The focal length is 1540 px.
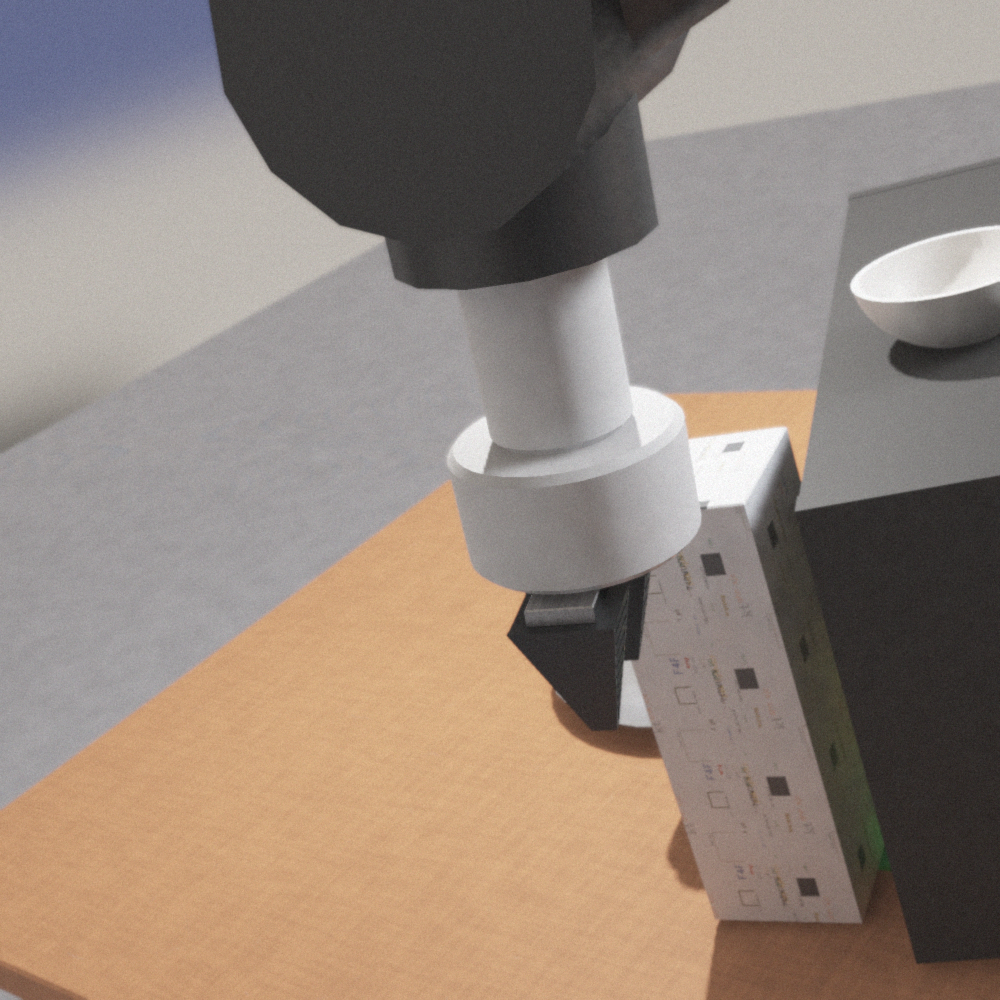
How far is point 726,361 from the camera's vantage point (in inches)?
144.35

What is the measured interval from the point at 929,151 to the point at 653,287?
111.6cm

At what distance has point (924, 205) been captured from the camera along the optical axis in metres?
0.862

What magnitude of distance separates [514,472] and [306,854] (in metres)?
0.473

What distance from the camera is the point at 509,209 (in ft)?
1.277

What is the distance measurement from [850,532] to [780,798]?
149 mm

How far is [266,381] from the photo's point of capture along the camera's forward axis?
15.924ft

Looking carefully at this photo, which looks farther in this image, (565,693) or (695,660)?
(695,660)

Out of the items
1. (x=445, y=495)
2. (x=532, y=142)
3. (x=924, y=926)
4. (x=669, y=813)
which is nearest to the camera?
(x=532, y=142)

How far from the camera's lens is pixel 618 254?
4912 millimetres

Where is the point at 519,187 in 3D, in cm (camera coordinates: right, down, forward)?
(0.5, -7.8, 38.5)

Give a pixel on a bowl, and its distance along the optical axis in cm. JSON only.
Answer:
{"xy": [932, 277], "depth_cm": 69.5}

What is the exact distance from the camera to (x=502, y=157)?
383 mm

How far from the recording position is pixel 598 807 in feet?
2.670

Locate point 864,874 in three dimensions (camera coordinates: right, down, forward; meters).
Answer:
(0.160, 0.165, 0.676)

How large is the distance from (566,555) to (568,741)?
0.449 meters

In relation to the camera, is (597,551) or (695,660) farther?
(695,660)

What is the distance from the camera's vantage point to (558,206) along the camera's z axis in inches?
16.16
